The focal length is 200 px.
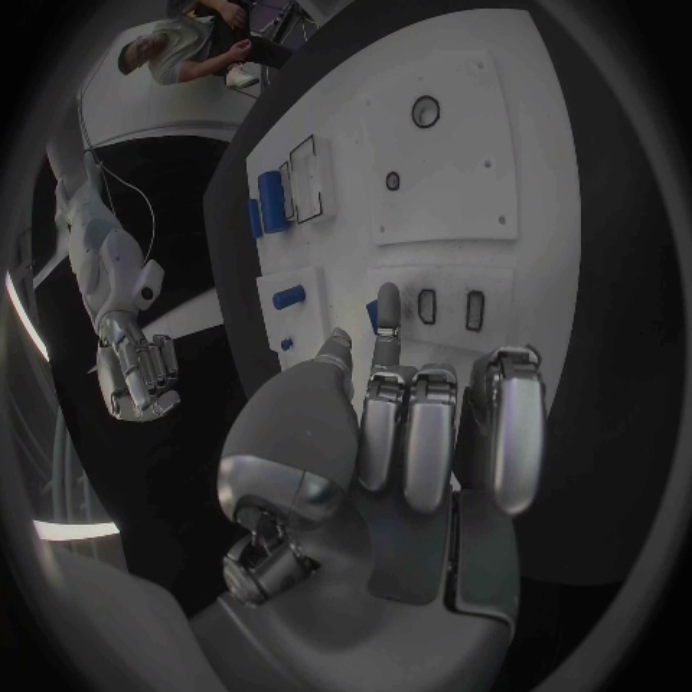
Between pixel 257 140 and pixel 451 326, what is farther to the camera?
pixel 257 140

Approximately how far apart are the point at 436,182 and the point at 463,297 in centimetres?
6.8

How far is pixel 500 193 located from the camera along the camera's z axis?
87 mm

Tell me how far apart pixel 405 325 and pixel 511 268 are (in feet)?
0.301

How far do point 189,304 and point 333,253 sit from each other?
1.694 m

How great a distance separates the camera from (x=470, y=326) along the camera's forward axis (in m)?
0.130

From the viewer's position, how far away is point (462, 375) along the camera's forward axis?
0.152 m

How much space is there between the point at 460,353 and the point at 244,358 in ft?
1.799

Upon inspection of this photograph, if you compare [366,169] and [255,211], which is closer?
[366,169]

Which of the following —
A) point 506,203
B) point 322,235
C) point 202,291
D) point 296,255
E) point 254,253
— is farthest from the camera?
point 202,291

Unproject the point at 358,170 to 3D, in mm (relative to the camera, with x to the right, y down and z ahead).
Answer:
(8, -127, 152)

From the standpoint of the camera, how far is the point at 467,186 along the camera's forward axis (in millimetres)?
99

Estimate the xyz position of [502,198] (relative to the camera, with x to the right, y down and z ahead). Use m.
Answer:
(0.095, -0.074, 0.088)

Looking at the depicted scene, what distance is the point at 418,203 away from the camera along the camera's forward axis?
0.125 meters

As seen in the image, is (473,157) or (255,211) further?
(255,211)

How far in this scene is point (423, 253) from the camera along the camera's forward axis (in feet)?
0.471

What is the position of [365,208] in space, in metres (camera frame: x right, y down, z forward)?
(0.014, -0.100, 0.161)

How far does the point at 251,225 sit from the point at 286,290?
13.1 centimetres

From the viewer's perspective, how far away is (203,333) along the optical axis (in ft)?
4.525

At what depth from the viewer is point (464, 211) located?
0.106 metres

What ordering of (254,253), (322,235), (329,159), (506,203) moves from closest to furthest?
1. (506,203)
2. (329,159)
3. (322,235)
4. (254,253)

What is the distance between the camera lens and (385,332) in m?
0.130

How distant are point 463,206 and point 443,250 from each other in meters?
0.031
